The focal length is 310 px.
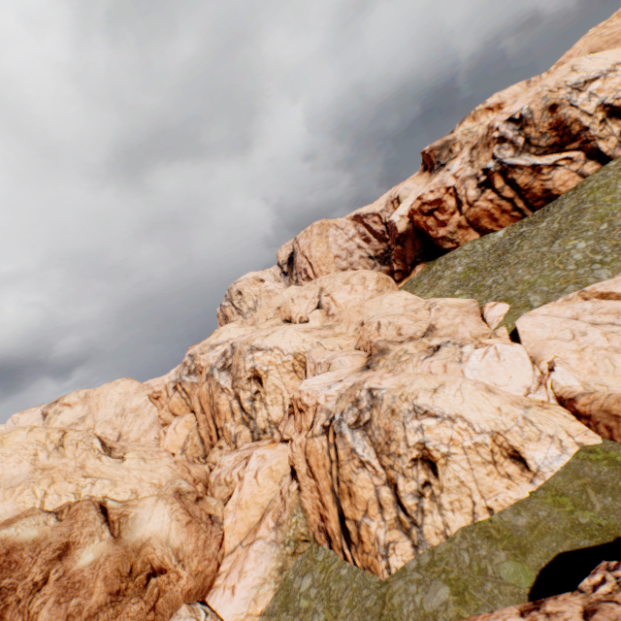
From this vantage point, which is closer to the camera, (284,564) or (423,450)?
(423,450)

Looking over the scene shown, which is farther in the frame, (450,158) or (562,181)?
(450,158)

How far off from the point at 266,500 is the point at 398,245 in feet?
177

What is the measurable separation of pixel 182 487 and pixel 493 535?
72.6 ft

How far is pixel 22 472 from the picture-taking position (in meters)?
22.9

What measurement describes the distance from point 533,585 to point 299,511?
1425 cm

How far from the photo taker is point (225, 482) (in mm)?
28016

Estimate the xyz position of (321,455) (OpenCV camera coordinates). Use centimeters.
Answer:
(75, 976, 2089)

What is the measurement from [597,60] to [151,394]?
85.0 meters

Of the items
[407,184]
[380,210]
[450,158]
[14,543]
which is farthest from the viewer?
[380,210]

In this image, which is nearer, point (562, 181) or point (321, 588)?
point (321, 588)

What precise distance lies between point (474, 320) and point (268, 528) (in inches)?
993

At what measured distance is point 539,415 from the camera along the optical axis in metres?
17.4

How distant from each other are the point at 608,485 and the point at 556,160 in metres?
42.3

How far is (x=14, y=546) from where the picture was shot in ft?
50.5

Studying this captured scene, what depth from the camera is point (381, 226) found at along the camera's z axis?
77.5 meters

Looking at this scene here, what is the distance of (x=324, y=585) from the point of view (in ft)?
58.9

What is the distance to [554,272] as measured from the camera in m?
28.8

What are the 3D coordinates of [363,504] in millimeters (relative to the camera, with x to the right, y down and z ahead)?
(3010, 11017, 17672)

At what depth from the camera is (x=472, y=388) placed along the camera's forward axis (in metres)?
18.7

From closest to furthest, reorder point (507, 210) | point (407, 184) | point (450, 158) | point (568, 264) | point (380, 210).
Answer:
point (568, 264), point (507, 210), point (450, 158), point (407, 184), point (380, 210)

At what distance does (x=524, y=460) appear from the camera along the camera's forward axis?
53.2ft

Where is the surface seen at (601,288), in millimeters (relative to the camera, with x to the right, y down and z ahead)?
(20810, -1563, 22234)
